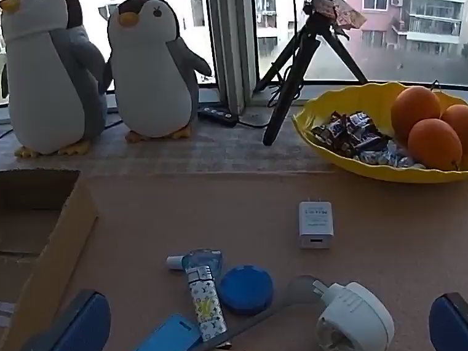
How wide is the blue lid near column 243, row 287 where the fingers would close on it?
Around 5.0 centimeters

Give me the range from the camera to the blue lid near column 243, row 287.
Around 33.4 centimeters

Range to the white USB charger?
Around 39.1 centimeters

